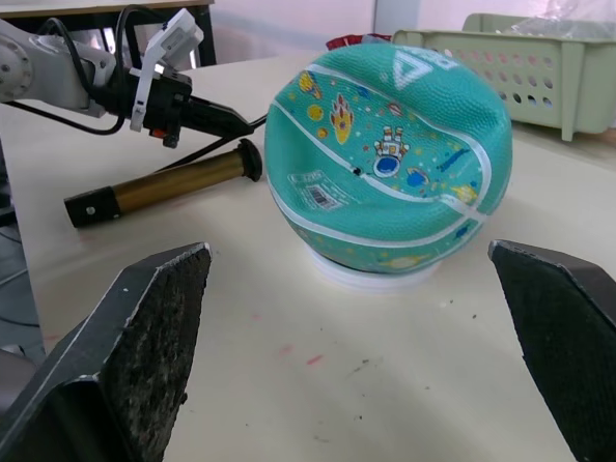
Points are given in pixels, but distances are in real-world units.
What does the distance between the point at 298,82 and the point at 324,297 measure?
0.160 metres

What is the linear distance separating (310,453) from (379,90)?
226 mm

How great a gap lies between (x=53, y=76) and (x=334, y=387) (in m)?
0.339

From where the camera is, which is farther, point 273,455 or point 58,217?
point 58,217

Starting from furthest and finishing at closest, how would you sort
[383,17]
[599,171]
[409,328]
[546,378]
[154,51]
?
1. [383,17]
2. [599,171]
3. [154,51]
4. [409,328]
5. [546,378]

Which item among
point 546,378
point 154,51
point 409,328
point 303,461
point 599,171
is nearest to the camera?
point 546,378

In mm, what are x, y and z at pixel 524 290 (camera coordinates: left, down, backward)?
(-47, 13, -86)

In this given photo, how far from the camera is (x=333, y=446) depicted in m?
0.206

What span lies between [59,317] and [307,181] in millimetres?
199

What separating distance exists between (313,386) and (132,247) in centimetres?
20.2

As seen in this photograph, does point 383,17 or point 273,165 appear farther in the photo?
point 383,17

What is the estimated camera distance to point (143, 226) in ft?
1.206

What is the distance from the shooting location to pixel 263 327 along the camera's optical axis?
0.892 feet

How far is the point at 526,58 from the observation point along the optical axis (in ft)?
1.584

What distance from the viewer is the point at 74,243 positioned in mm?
350

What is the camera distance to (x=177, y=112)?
1.229 feet

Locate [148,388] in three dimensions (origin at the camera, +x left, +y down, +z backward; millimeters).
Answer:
(26, 26, -67)

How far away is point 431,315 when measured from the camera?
27.8cm

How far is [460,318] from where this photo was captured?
0.275m

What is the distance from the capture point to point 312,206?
10.77 inches

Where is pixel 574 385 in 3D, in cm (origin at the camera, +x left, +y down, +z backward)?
(-4.7, 2.8, -7.1)

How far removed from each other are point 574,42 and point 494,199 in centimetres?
33.0

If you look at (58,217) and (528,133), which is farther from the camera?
(528,133)
